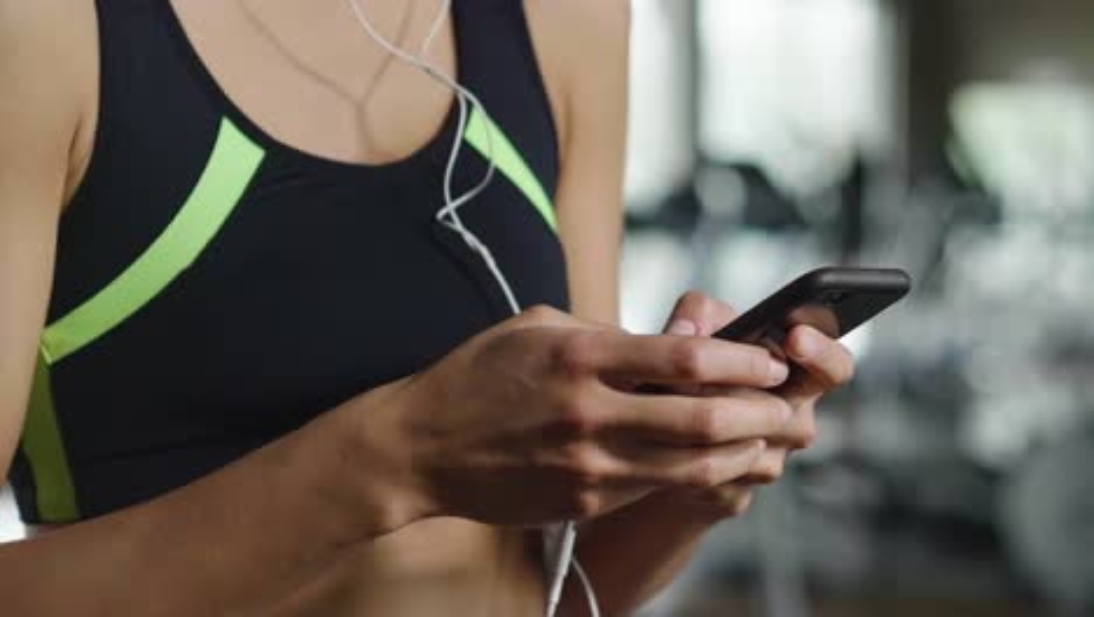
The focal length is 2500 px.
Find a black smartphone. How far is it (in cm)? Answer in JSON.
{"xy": [819, 304], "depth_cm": 97.8}
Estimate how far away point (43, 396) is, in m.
1.11
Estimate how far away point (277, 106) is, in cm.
115.5
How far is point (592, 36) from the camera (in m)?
1.33
